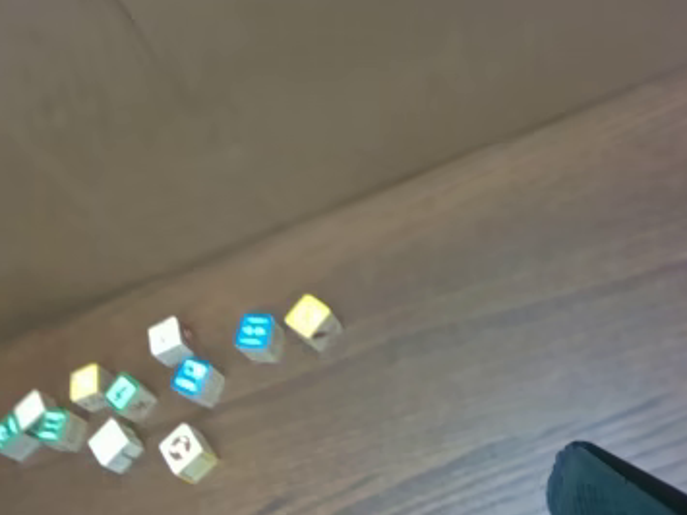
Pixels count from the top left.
How far is the surface at (8, 237) from where the picture was taken? About 22.9 inches.
How far is the surface at (370, 479) from where the picture was taken? About 18.3 inches.
How far is the surface at (103, 413) from where the picture was taken? About 22.7 inches.
How far is the surface at (240, 14) from where the picture was taken? About 17.7 inches.
How far is the surface at (51, 378) from where the picture was taken? About 24.8 inches.
How far is the surface at (244, 477) from where the picture was taken? About 19.6 inches.
